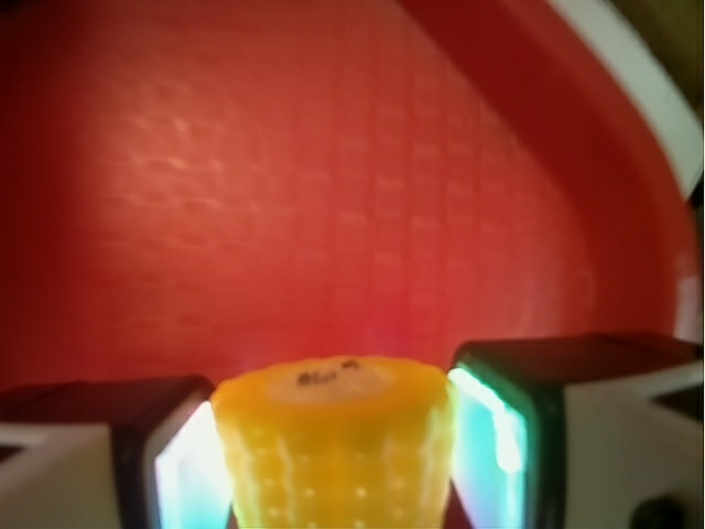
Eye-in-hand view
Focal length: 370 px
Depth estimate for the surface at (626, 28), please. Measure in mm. 94 mm
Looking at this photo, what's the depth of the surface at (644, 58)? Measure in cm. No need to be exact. 9 cm
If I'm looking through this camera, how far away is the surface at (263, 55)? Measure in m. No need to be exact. 0.09 m
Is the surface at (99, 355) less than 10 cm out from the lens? Yes
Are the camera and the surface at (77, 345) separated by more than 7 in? No
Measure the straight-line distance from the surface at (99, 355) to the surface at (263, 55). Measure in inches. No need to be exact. 3 in
